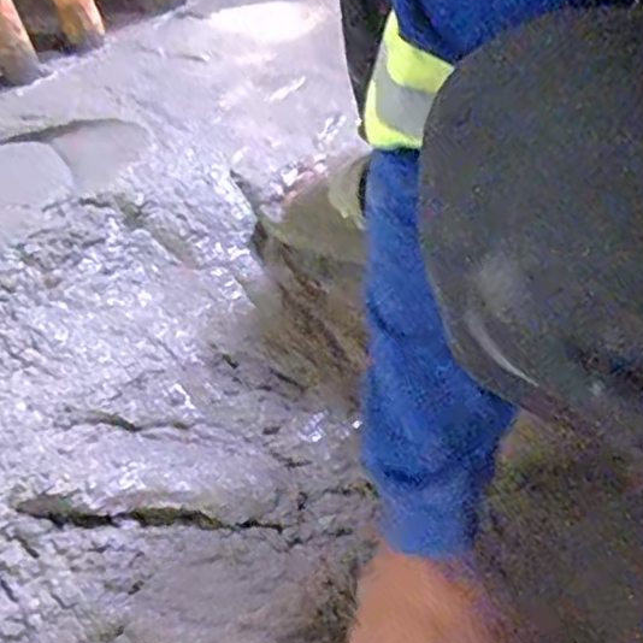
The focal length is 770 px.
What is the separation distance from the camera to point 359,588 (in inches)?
21.04

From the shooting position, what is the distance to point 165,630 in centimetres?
52.1

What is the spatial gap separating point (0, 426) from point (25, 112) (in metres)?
0.37

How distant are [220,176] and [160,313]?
0.521 feet

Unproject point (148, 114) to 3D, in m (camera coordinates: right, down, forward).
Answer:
(-0.175, -0.206, 0.805)

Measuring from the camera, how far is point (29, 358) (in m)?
0.64

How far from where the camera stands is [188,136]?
30.77 inches

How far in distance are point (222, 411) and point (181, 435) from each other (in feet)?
0.12

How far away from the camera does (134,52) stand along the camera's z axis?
2.861 feet

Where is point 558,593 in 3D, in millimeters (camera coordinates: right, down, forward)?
(157, 182, 497)

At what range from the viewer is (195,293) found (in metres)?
0.69

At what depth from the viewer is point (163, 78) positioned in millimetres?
845

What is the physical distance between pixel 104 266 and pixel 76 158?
0.442 ft

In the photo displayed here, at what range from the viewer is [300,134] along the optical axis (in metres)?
0.79

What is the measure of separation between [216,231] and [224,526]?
0.28 metres

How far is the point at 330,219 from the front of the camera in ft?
2.28

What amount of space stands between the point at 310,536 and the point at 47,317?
0.29 meters

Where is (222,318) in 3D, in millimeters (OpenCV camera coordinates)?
(-86, 0, 670)
